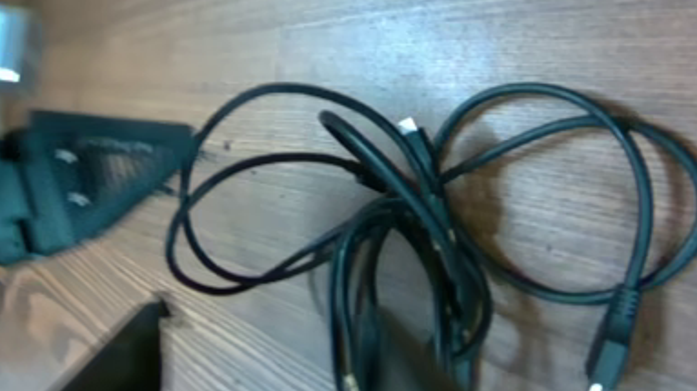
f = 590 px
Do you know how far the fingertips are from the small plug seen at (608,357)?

~0.216 metres

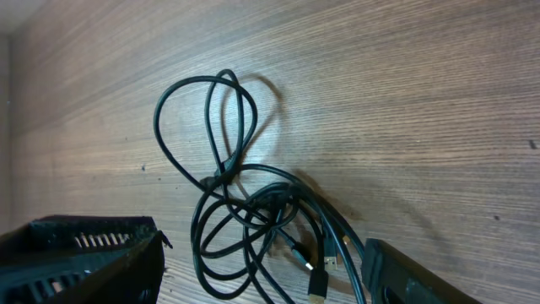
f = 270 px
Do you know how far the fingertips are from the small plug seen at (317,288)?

~0.177 metres

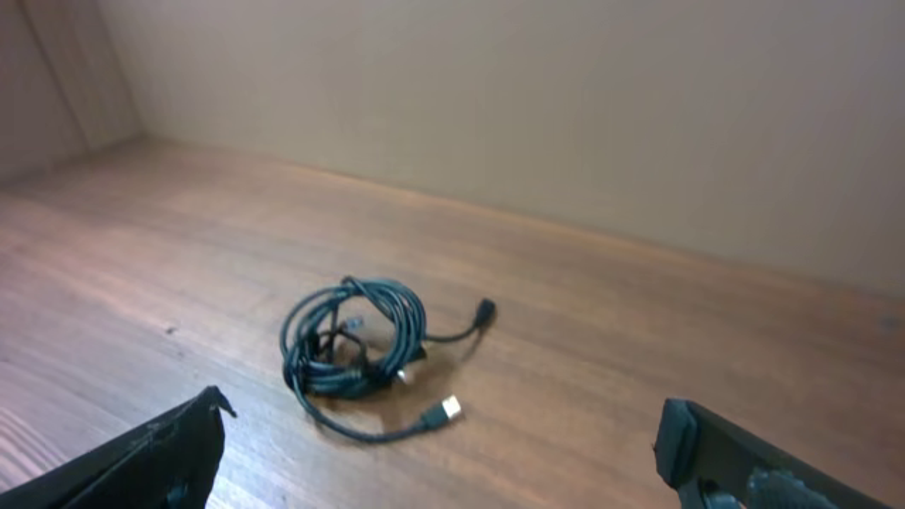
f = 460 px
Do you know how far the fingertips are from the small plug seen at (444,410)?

~0.292 metres

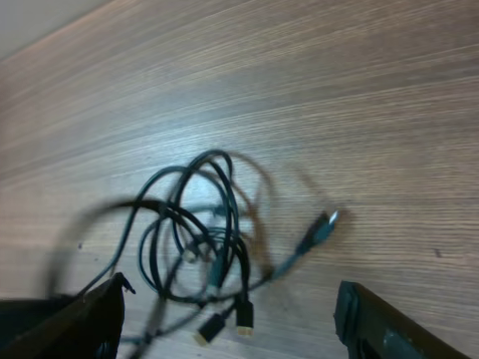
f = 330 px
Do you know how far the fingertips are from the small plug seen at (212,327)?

~0.227 metres

